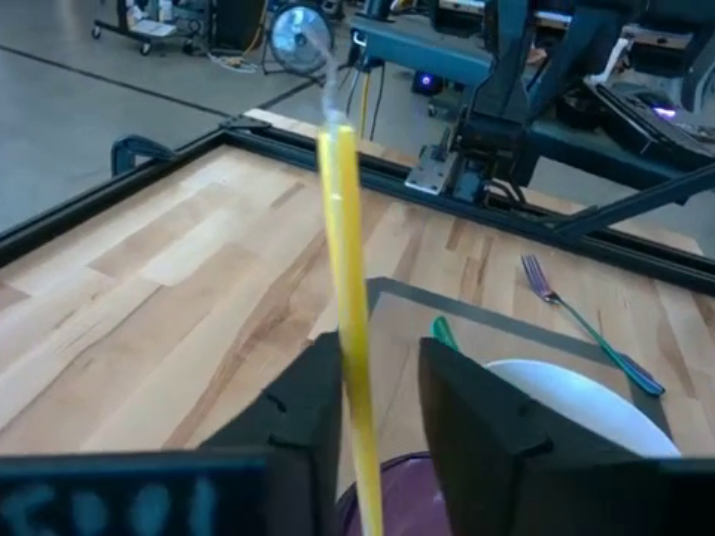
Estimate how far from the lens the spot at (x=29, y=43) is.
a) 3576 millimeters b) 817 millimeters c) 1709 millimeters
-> a)
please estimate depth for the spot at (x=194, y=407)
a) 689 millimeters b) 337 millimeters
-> b)
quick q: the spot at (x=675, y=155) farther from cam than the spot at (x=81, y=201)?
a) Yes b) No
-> a)
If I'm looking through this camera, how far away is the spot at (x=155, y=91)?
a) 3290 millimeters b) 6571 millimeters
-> a)
